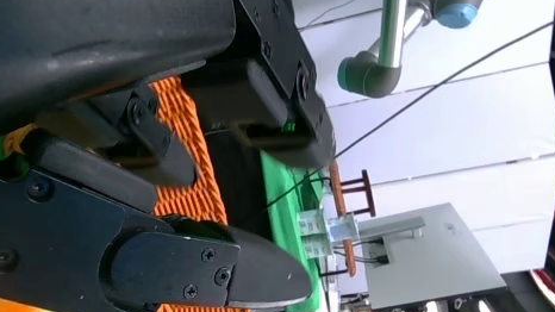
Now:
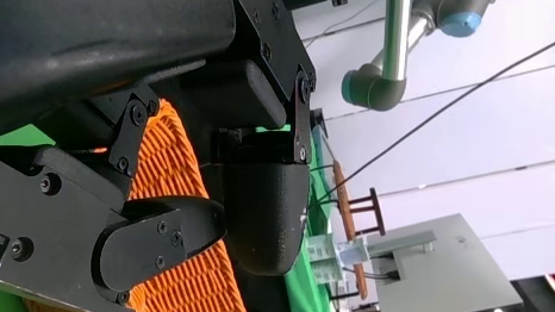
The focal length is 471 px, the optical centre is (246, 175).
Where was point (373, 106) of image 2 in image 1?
[368, 93]
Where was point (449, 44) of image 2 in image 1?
[445, 34]
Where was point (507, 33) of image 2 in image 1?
[502, 28]
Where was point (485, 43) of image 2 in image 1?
[480, 33]
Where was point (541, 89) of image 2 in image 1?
[533, 86]
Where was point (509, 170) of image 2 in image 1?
[499, 164]
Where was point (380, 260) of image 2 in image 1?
[370, 245]
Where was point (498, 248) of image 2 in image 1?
[486, 241]
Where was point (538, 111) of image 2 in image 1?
[530, 106]
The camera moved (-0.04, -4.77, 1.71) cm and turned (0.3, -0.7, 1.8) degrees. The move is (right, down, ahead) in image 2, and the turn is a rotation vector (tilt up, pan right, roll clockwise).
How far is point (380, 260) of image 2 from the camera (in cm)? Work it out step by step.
In image 1: (370, 245)
Lens distortion: small
Without the rotation = (370, 245) rotated by (-0.3, 0.7, -1.8) degrees = (378, 244)
Disparity in y = 244 - 260 = -16 px
Pixels from centre = 244 - 175 = 69 px
Depth = (focal length * move down - pixels from centre * move ahead) / disparity = (471 * (-4.77) - 69 * 1.71) / (-16) = (-2246.67 - 117.99) / (-16) = -2364.66 / (-16) = 147.8 cm
